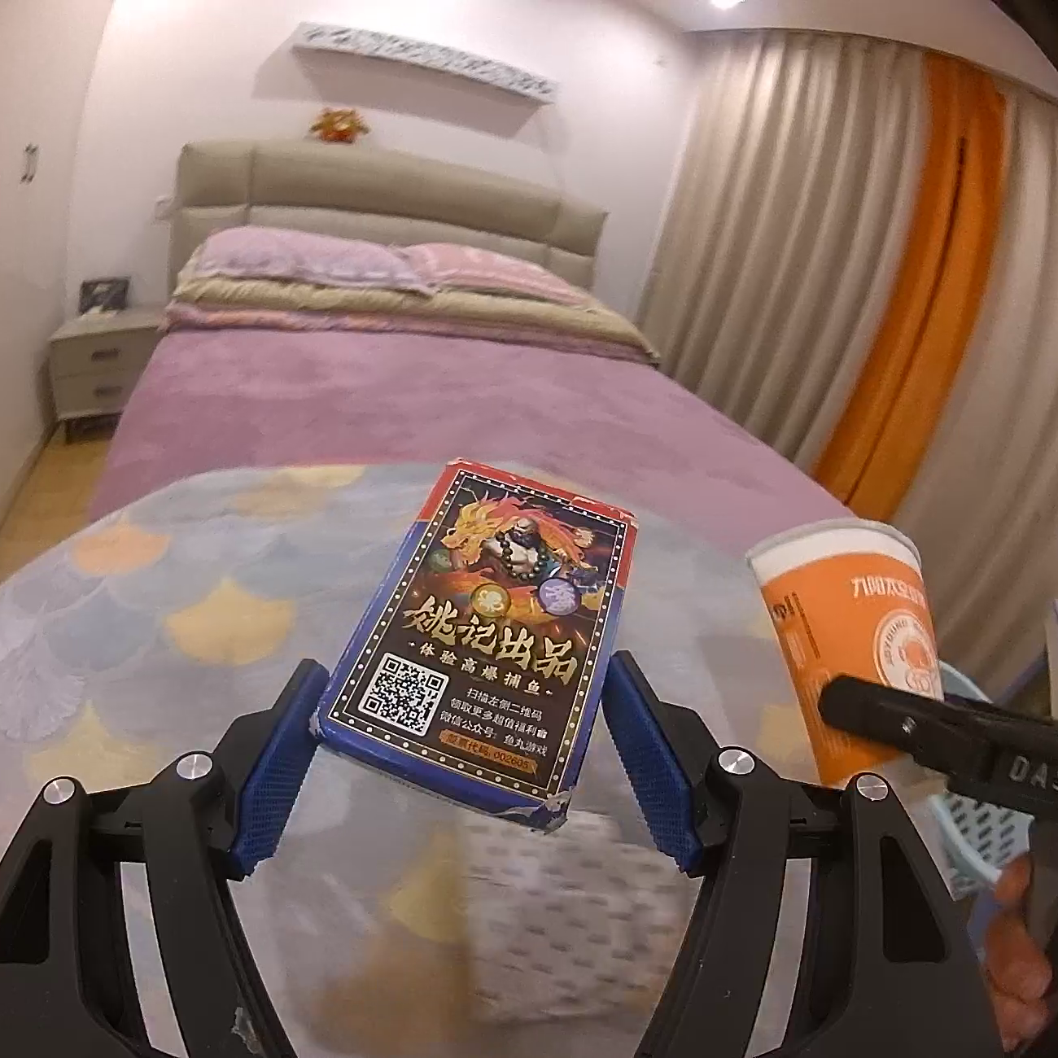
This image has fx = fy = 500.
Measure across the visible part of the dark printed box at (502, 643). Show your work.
Physical size ≈ 6.1 cm
Edges: (373, 599), (602, 677)
Size in pixels = sqrt((602 - 373)^2 + (677 - 599)^2) = 242 px
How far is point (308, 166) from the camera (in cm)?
141.2
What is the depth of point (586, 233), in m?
2.008
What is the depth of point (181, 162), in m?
1.213
